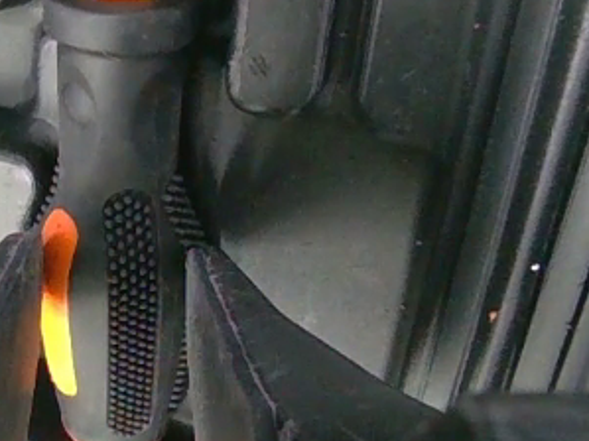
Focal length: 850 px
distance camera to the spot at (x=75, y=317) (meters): 0.144
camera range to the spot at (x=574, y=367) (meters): 0.134
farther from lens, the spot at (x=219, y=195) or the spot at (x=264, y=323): spot at (x=219, y=195)
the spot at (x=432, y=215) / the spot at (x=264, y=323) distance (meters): 0.038
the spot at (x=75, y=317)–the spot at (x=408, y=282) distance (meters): 0.055
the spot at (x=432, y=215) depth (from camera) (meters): 0.131
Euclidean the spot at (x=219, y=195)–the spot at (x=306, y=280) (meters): 0.020
